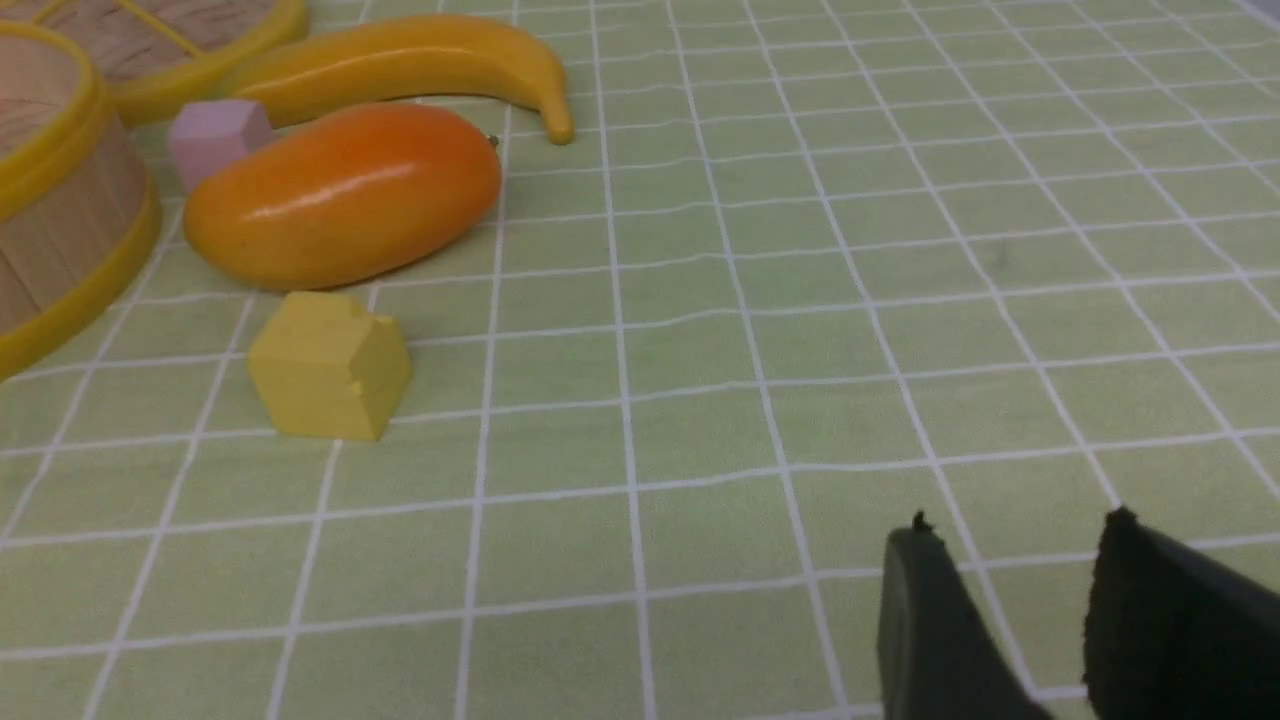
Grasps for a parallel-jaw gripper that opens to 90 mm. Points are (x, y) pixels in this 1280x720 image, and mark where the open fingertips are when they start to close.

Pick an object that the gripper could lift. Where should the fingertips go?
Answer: [[242, 376], [450, 381]]

